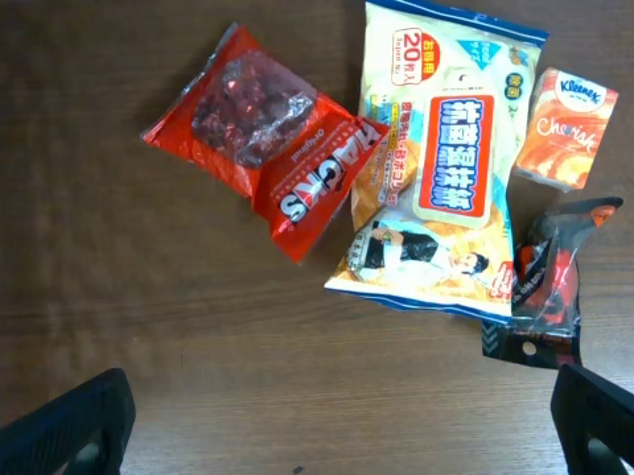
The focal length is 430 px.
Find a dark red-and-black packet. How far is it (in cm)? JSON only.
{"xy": [536, 341], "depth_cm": 31.9}
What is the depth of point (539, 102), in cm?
30.2
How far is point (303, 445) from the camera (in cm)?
33.6
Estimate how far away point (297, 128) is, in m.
0.304
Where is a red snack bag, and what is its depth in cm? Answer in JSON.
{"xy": [252, 124], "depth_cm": 30.0}
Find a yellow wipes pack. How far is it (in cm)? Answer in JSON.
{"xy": [452, 58], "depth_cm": 29.5}
